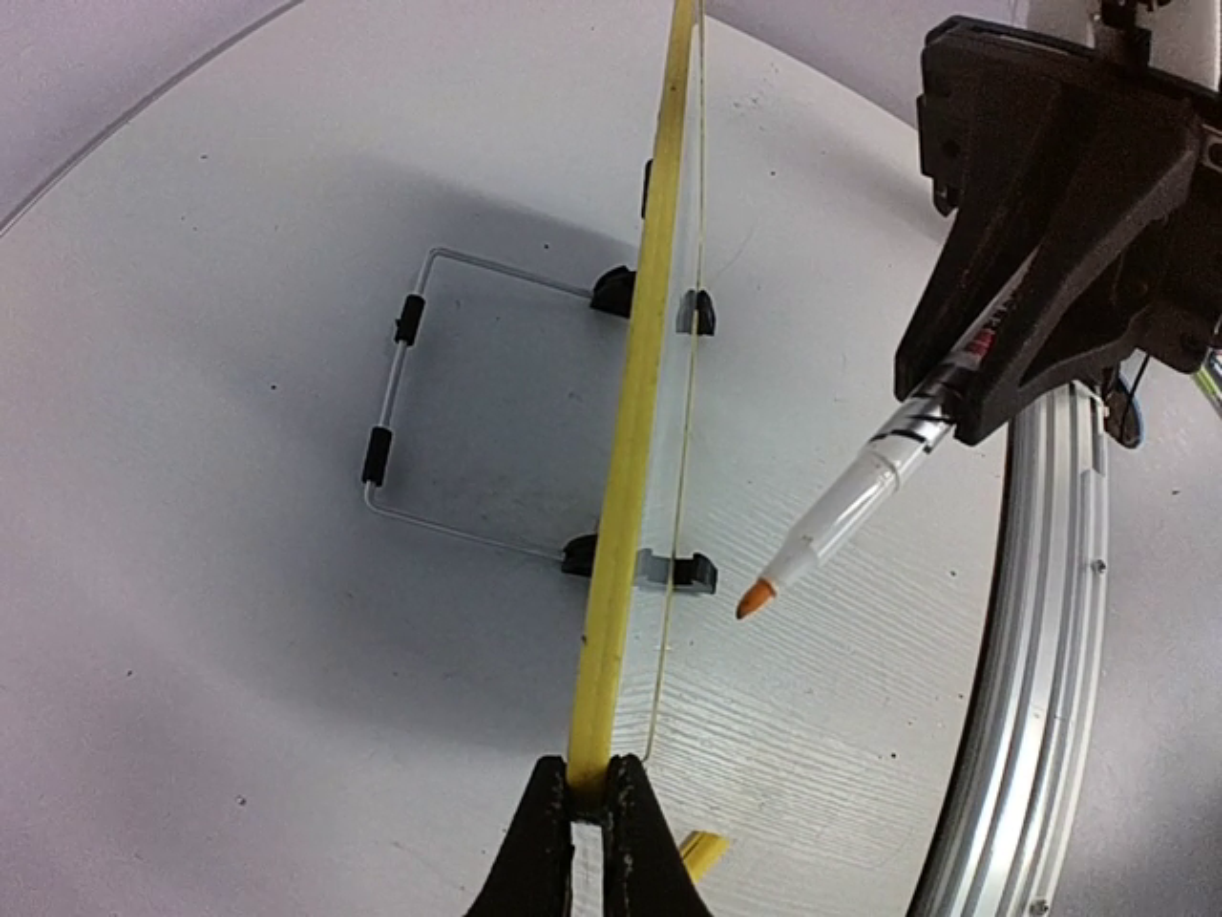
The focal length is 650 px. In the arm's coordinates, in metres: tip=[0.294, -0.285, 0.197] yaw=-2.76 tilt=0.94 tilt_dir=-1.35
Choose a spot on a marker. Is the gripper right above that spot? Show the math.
Marker: pixel (913, 430)
Going straight down, the gripper lands at: (503, 764)
Gap right in the picture ≈ 0.050 m
Gap up in the picture ≈ 0.052 m
Picture right, in the arm's axes = (cos(yaw), sin(yaw)) = (cos(-2.76), sin(-2.76)) = (-0.928, -0.372)
Picture up, in the arm's axes = (-sin(yaw), cos(yaw)) = (0.372, -0.928)
Move = gap right × picture right + gap up × picture up = 0.050 × (-0.928, -0.372) + 0.052 × (0.372, -0.928) = (-0.027, -0.067) m
New position = tip + move = (0.294, -0.285) + (-0.027, -0.067) = (0.267, -0.352) m
Length of the move = √((-0.027)² + (-0.067)²) = 0.072 m
Lined up (within 0.02 m)? 0.072 ≥ 0.02, so no
